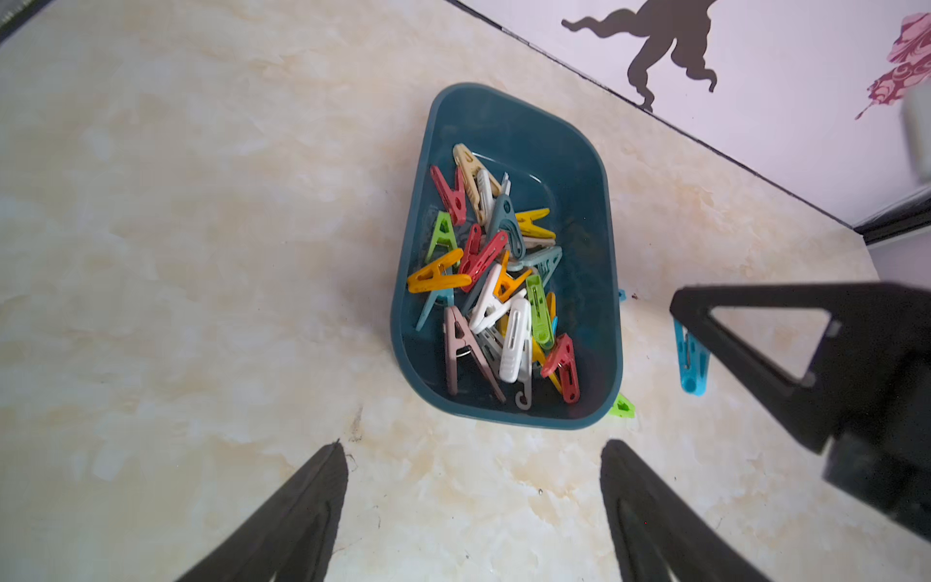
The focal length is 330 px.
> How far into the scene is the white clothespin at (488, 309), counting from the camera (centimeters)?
24.3
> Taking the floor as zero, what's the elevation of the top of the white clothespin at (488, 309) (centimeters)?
3.6
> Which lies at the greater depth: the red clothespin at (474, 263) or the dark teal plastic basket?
dark teal plastic basket
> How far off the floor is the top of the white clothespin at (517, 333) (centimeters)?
4.4
